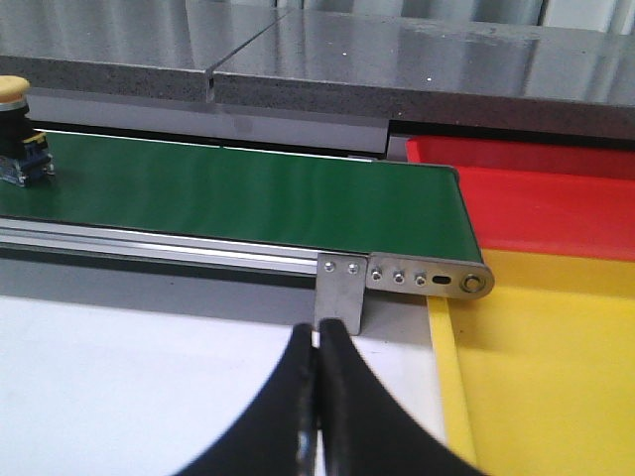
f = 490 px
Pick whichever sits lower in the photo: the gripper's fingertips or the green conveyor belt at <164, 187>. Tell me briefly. The gripper's fingertips are lower in the photo.
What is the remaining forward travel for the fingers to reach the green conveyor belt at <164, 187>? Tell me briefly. About 0.271m along the axis.
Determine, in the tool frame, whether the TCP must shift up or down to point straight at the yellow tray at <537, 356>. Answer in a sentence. In the end effector's frame, pointing straight at the yellow tray at <537, 356> requires the gripper to move down.
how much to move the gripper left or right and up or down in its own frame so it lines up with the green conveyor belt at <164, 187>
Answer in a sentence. To line the gripper up with the green conveyor belt at <164, 187> in its own frame, it should move 0.123m to the left and 0.035m down.
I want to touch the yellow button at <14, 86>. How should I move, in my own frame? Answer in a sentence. Shift 0.211m to the left, 0.042m up and 0.251m forward.
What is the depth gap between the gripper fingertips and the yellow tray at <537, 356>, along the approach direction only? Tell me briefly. Close to 0.190m.
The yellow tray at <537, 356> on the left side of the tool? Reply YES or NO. NO
